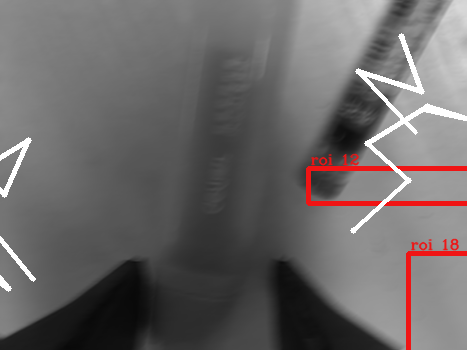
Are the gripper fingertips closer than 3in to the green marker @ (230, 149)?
yep
